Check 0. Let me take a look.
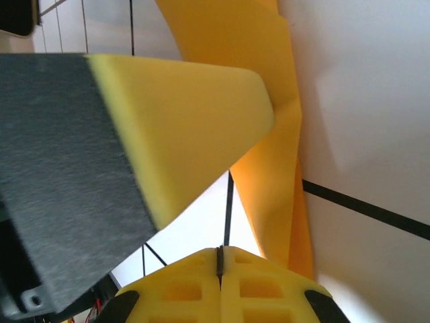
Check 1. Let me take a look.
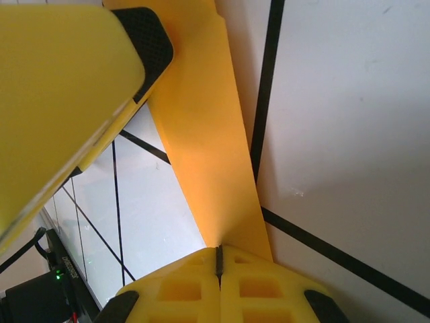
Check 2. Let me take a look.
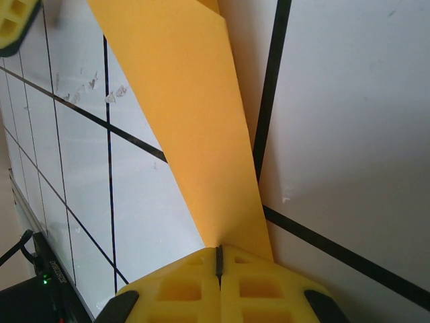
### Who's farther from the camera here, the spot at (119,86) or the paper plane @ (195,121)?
The spot at (119,86)

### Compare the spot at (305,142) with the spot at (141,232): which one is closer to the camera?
The spot at (305,142)

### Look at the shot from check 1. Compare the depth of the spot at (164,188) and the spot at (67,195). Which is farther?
The spot at (67,195)

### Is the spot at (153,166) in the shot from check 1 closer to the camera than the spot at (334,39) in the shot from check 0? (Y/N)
N

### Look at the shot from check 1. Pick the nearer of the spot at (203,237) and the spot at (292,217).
The spot at (292,217)

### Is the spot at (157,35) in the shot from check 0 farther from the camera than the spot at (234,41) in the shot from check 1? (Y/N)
Y

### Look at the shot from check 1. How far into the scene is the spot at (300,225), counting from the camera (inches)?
2.8 in

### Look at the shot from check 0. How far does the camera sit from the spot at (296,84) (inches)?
3.4 in

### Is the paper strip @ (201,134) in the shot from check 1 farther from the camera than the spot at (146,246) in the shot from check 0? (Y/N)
N

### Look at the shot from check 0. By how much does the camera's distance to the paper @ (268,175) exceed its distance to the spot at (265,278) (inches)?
1.1 in

